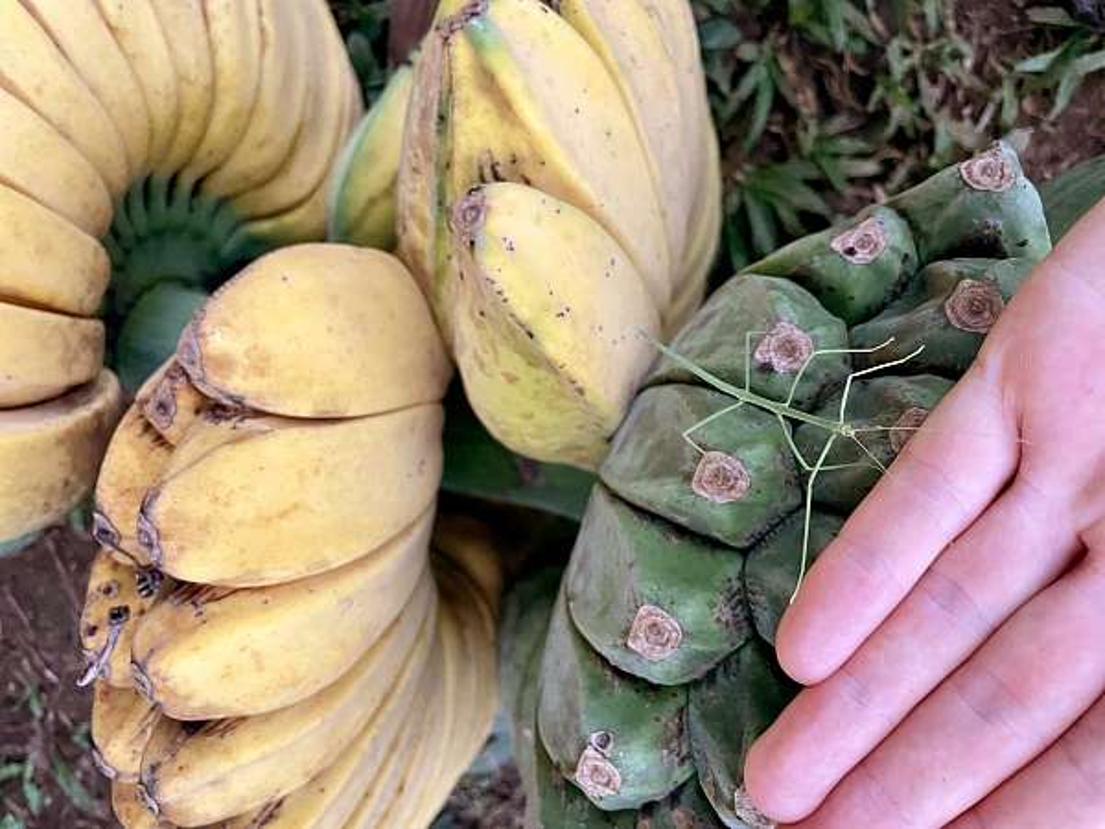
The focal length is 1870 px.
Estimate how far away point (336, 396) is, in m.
0.439
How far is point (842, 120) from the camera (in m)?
0.593
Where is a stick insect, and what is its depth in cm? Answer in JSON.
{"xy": [798, 415], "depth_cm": 40.2}
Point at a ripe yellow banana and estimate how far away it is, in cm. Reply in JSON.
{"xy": [293, 498], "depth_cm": 42.9}
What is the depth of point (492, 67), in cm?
41.7
